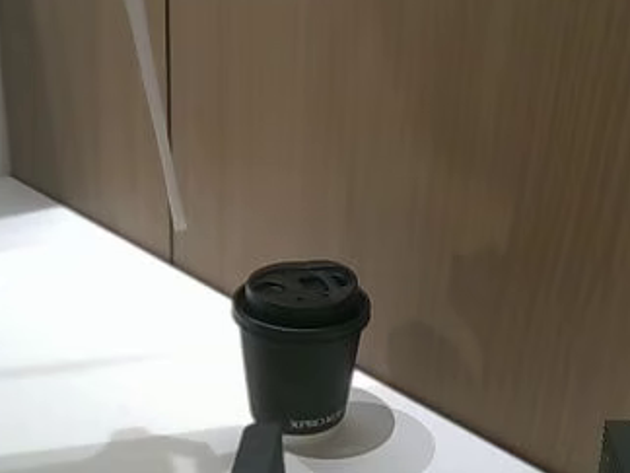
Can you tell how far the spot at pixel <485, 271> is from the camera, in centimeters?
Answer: 49.1 cm
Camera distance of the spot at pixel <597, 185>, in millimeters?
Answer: 418 mm
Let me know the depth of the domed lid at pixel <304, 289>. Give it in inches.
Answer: 19.0 in
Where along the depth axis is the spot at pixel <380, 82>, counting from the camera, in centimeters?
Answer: 52.5 cm
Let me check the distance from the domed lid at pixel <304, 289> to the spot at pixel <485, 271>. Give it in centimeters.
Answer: 11.8 cm
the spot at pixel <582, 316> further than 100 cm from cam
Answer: No
